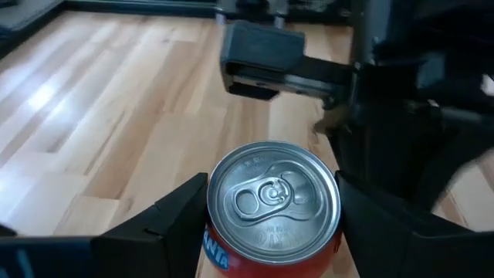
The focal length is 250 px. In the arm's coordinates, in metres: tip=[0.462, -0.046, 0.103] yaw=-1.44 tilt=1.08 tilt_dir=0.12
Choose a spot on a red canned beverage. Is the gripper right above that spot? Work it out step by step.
Red canned beverage: at (273, 235)
Spot straight below the gripper: (271, 184)
Error right in the picture ≈ -0.001 m
Error up in the picture ≈ -0.023 m
Picture right, in the arm's axes = (cos(yaw), sin(yaw)) = (cos(-1.44), sin(-1.44)) = (0.130, -0.991)
Picture up, in the arm's axes = (-sin(yaw), cos(yaw)) = (0.991, 0.130)
Move = error right * picture right + error up * picture up = -0.001 * (0.130, -0.991) + (-0.023) * (0.991, 0.130) = (-0.023, -0.002) m
Target = tip + move = (0.462, -0.046) + (-0.023, -0.002) = (0.439, -0.048) m
Distance to move = sqrt((-0.023)^2 + (-0.002)^2) = 0.023 m
Lined up (within 0.02 m)? 0.023 >= 0.02, so no
